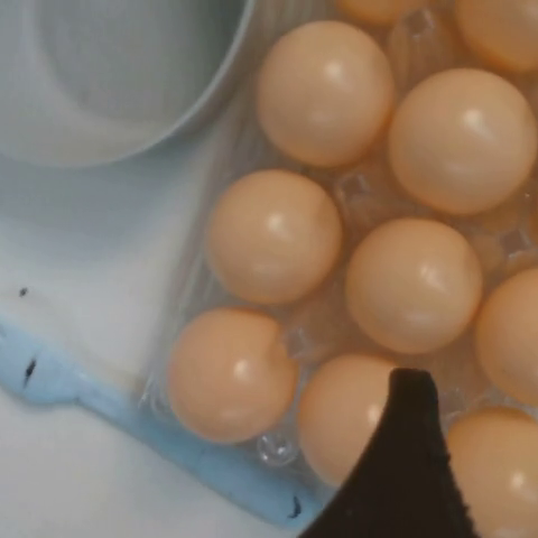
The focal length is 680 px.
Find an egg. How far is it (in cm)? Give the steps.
Position in the image: (464, 131)
Edges: (438, 208), (489, 73)
Size in pixels = √((489 − 438)² + (208 − 73)²) = 144 px
Physical size ≈ 4.3 cm
Distance from the camera = focal length × physical size ÷ size in pixels = 680 × 4.3 ÷ 144 = 20.3 cm
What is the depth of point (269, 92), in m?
0.219
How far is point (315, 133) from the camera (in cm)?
21.6
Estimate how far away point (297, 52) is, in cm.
21.4
